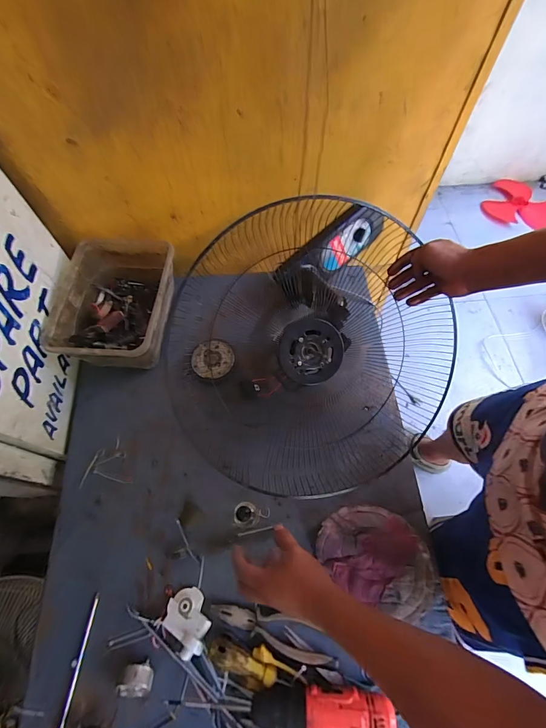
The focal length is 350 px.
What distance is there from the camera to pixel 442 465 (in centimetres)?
125.1

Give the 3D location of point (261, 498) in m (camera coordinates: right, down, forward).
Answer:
(-0.020, 0.241, 0.622)

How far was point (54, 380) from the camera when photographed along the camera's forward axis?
66.7cm

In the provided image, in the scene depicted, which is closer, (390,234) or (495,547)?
(495,547)

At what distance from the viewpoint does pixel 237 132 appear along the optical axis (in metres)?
0.65

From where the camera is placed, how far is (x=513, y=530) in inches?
17.68

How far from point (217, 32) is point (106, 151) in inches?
10.72

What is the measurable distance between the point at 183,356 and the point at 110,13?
0.54 metres

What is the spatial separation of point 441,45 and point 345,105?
17.4 centimetres

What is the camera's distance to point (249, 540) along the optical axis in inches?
23.24

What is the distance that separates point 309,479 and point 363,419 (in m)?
0.15

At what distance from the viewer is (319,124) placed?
2.218 ft

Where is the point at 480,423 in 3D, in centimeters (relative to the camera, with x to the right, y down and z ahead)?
(39.5, 11.2, 66.1)

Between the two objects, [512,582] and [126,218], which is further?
[126,218]

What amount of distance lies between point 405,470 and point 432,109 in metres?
0.71

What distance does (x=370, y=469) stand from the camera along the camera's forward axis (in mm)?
638

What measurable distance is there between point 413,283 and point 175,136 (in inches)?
19.94

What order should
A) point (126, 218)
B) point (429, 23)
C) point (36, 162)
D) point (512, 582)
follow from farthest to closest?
point (126, 218) → point (36, 162) → point (429, 23) → point (512, 582)

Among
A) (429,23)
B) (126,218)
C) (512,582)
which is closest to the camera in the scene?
(512,582)

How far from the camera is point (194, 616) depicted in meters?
0.53

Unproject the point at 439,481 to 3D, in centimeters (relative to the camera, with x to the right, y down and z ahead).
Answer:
(59.6, 42.0, 124.6)

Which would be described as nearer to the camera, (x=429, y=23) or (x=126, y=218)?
(x=429, y=23)

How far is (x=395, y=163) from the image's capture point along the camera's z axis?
0.79 m
